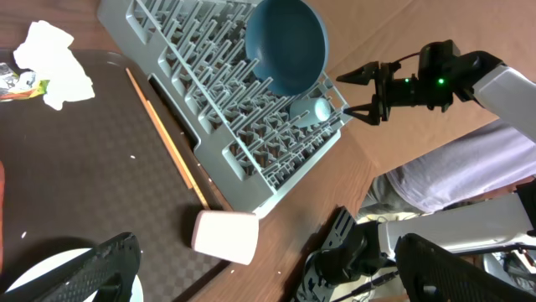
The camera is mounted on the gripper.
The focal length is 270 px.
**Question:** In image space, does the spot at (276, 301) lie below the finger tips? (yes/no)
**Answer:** yes

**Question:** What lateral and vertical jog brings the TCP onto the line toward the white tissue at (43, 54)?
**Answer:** 12.3 in left; 1.1 in up

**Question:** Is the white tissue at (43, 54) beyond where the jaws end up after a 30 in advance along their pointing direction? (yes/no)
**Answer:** no

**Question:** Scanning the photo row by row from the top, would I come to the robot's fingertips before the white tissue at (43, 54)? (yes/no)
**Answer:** no

